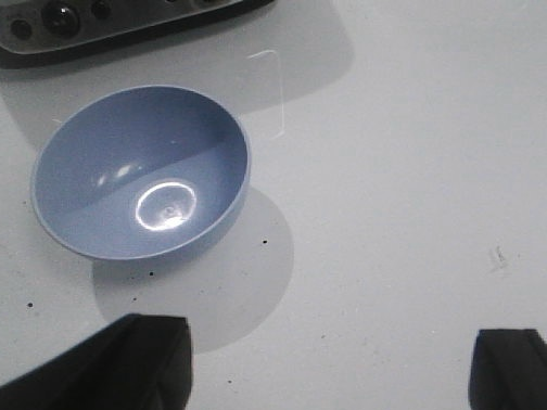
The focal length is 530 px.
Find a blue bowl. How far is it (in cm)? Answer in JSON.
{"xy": [141, 174], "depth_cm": 39.3}
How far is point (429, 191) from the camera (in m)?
0.390
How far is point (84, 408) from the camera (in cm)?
8.1
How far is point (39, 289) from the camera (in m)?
0.357
